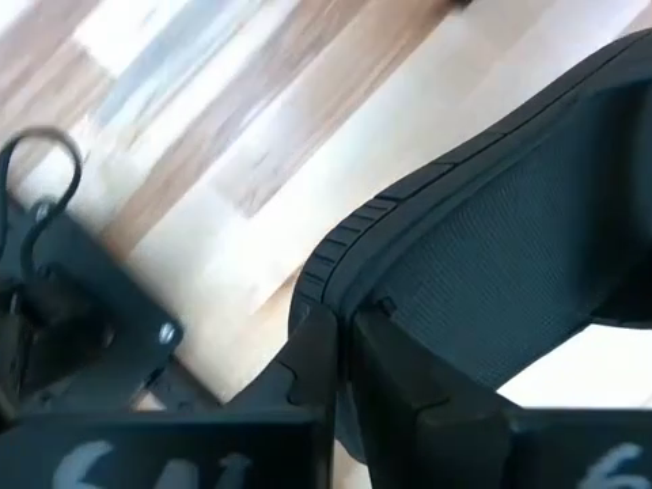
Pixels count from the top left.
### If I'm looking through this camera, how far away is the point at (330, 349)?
Approx. 3.1 inches

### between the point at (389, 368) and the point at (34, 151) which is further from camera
The point at (34, 151)

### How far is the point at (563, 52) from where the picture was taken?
Approx. 11.5 inches

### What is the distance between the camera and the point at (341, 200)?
Approx. 11.4 inches

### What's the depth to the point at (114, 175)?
Approx. 11.3 inches

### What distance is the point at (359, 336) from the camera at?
Approx. 3.4 inches

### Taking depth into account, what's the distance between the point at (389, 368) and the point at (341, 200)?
Approx. 8.8 inches

